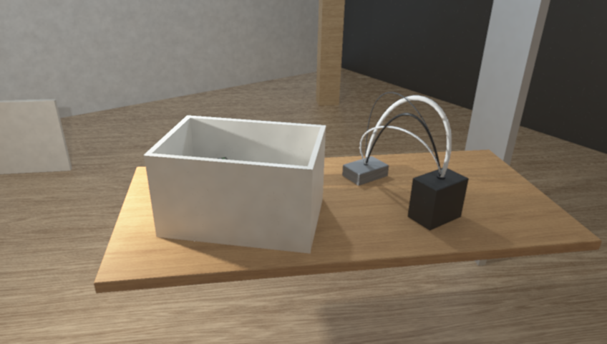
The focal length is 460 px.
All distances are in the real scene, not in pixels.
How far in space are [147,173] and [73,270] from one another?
4.938 ft

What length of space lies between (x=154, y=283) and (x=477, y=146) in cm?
178.3

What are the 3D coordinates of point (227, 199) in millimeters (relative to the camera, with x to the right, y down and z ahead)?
(-173, 63, 1049)

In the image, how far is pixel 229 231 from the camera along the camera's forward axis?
42.83 inches

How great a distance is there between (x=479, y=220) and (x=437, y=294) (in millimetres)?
1037

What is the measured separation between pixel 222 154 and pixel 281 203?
32.8 cm

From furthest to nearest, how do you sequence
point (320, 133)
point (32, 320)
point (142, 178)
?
point (32, 320)
point (142, 178)
point (320, 133)

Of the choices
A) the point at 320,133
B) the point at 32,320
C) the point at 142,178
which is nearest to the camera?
the point at 320,133

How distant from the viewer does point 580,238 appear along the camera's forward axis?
1156 mm

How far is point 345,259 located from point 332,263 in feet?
0.107

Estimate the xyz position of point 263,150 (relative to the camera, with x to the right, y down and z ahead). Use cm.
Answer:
(-10.8, -5.8, 125.8)

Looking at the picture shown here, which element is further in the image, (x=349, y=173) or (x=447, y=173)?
(x=349, y=173)

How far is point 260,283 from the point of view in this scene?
2.192 m

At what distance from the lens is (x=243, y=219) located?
1067 millimetres

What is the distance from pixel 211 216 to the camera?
3.534 feet

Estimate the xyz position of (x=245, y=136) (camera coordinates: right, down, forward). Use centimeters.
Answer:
(-15.6, -9.6, 124.7)

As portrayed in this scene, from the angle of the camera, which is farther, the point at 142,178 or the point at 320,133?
the point at 142,178

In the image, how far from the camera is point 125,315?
6.537ft

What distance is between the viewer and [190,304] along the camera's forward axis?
205.7 cm

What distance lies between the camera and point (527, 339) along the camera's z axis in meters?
1.914

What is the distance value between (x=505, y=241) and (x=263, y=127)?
2.217 feet

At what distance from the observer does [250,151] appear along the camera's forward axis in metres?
1.265

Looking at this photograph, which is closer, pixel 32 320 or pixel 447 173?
pixel 447 173
